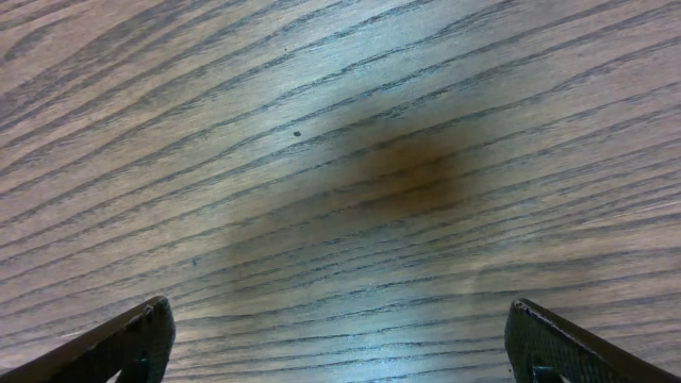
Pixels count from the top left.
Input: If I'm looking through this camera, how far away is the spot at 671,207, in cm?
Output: Close to 11.2 cm.
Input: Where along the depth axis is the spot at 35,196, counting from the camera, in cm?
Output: The depth is 13.9 cm.
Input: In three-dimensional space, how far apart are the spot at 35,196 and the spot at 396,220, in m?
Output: Looks like 0.145 m.
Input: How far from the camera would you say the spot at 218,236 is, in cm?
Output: Approximately 13.3 cm.
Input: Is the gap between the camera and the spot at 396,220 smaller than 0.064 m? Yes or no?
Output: No.
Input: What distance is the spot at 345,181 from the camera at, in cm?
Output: About 12.3 cm from the camera.
